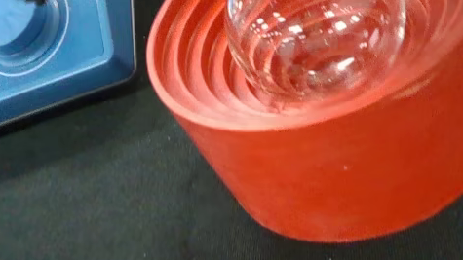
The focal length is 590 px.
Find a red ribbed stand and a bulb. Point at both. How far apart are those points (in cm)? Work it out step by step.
Red ribbed stand: pixel (363, 167), depth ~ 14.0 cm
Bulb: pixel (315, 11), depth ~ 15.6 cm
Offset across the image ~ 4.2 cm
Depth offset = 15.6 - 14.0 = 1.6 cm
Straight-line distance = sqrt(offset across the image**2 + depth offset**2) = sqrt(4.2**2 + 1.6**2) = 4.5 cm
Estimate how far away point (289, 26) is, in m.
0.158
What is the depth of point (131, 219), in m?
0.199
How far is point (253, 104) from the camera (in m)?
0.169
